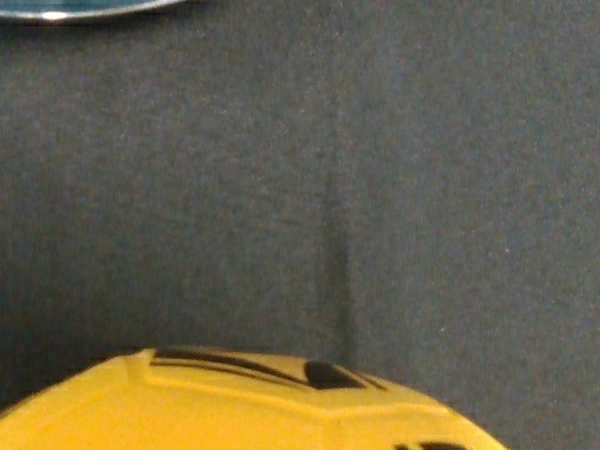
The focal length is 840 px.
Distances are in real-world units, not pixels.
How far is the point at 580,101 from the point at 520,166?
0.023m

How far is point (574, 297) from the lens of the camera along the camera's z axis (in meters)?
0.231

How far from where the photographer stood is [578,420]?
229 mm

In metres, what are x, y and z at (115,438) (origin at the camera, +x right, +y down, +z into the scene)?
(-0.028, 0.032, 0.125)

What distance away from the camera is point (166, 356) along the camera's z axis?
152 millimetres

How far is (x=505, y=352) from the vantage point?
23.0cm

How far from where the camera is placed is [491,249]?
0.757 feet

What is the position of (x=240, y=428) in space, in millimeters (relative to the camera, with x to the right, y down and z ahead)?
(-9, 31, 127)

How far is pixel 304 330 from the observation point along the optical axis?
229 mm

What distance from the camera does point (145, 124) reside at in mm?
231

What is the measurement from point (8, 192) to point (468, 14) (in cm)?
13.4

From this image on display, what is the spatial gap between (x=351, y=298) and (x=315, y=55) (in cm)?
6.7

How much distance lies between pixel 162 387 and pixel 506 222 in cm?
12.5

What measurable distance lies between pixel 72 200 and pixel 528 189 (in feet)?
0.409

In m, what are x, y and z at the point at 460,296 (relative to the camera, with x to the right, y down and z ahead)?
(0.044, 0.019, 0.230)

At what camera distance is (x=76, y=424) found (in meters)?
0.129

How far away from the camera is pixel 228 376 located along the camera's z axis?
14.3 cm
